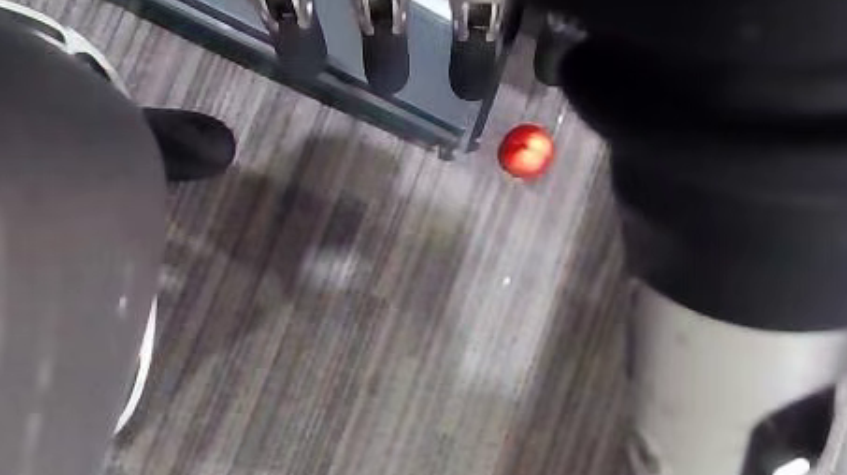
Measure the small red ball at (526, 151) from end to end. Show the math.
True size: about 6.0 cm
Edge pixels: (514, 176), (539, 126)
Size in pixels = sqrt((539 - 514)^2 + (176 - 126)^2) = 56 px
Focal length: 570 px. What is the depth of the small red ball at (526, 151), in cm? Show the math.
Distance from the camera = focal length * true size / size in pixels = 570 * 6.0 / 56 = 61.1 cm
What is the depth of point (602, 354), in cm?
70.1
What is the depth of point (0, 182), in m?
0.136
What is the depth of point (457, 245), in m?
0.641
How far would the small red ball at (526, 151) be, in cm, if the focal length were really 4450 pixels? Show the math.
Distance from the camera = focal length * true size / size in pixels = 4450 * 6.0 / 56 = 476.8 cm
